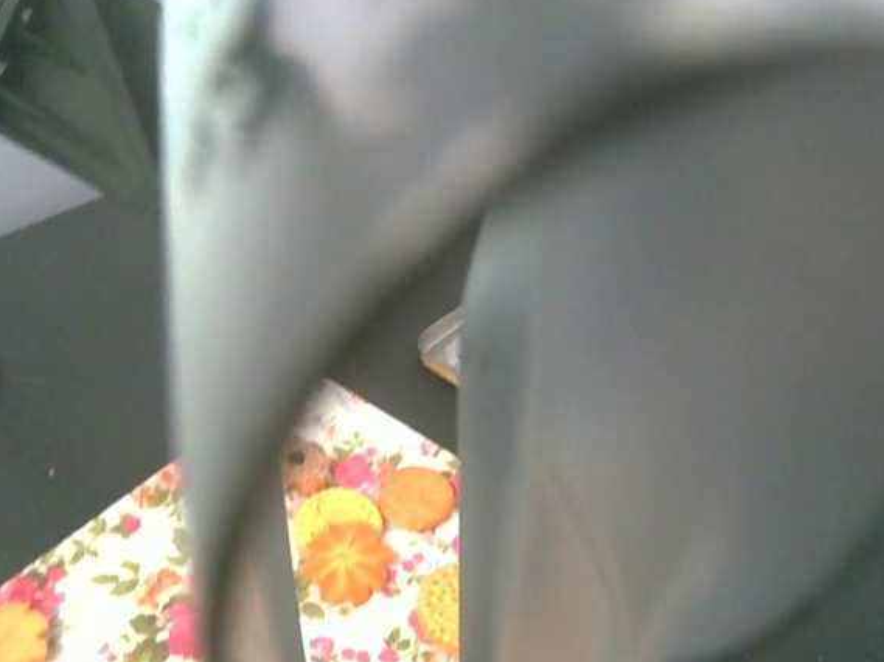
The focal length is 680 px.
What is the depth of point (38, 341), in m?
0.488
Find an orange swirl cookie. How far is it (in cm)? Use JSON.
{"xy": [440, 588], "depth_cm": 33.0}
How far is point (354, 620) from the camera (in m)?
0.326
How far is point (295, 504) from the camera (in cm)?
37.5
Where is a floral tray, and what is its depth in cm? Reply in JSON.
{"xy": [106, 581], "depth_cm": 34.1}
